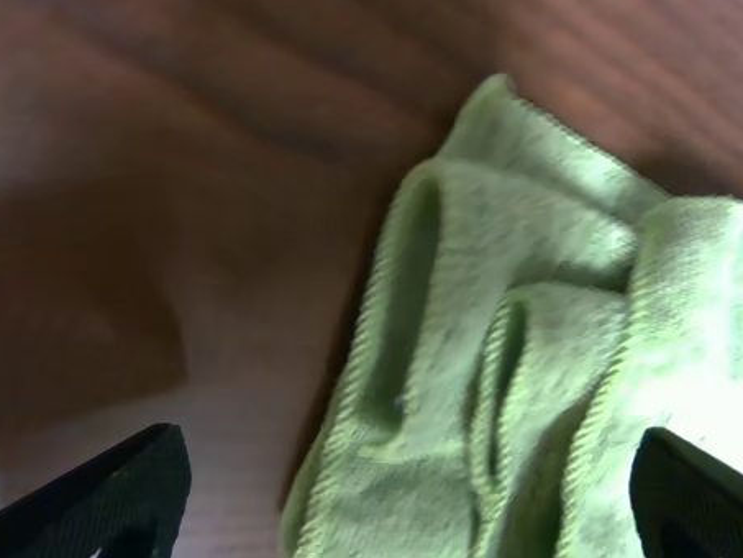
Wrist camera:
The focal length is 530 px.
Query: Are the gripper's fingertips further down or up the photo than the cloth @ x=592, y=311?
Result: down
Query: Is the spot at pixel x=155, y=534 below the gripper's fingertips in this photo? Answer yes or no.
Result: yes
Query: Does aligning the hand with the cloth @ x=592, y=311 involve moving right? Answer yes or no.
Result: yes
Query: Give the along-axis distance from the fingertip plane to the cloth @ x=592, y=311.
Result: 3.8 cm
